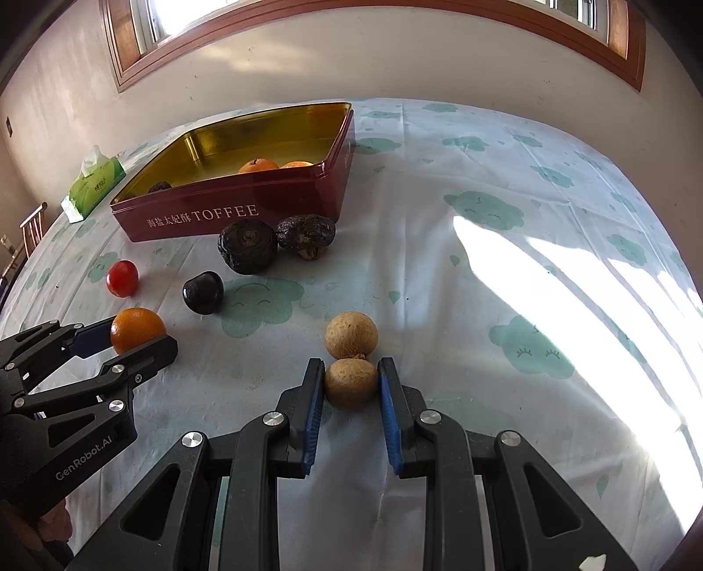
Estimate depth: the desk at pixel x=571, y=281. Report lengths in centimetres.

approx. 15 cm

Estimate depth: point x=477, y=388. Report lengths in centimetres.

approx. 12 cm

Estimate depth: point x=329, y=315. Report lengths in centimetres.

approx. 15 cm

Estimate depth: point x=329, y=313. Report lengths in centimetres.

approx. 15 cm

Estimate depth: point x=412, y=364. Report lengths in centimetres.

approx. 13 cm

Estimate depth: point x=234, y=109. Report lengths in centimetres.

approx. 56 cm

